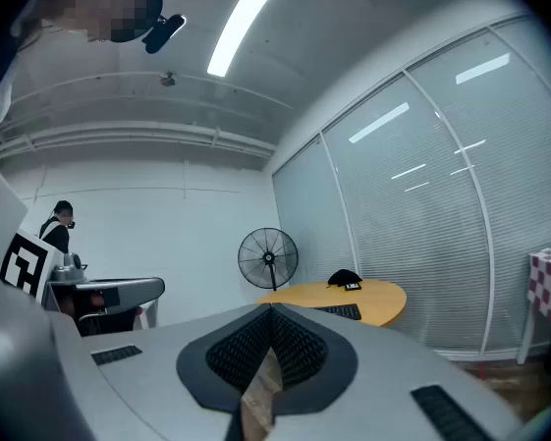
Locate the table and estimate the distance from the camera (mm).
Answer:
[376, 297], 648 mm

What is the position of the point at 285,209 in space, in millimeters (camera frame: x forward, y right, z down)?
(2179, 145, -160)

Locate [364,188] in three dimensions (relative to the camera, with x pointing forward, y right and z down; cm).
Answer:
(120.9, 80.6, -30.0)

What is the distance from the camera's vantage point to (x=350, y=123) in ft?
4.21

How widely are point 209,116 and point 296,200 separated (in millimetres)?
2139

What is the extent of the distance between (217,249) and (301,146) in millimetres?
1769

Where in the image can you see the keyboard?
[338, 311]

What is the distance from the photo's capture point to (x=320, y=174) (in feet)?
5.37

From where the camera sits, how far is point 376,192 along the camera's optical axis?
1.12 metres

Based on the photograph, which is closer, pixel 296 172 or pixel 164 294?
pixel 164 294

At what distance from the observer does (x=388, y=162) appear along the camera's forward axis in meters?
1.01

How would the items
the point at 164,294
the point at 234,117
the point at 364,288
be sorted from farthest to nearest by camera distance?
1. the point at 234,117
2. the point at 164,294
3. the point at 364,288

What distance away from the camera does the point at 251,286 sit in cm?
196.5

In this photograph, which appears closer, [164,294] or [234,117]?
[164,294]

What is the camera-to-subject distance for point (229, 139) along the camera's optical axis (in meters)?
1.99

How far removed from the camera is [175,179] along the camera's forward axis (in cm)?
186.0

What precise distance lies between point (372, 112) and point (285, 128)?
1401 millimetres

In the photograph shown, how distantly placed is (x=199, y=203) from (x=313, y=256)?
1.68 m

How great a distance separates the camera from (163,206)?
1.68 m
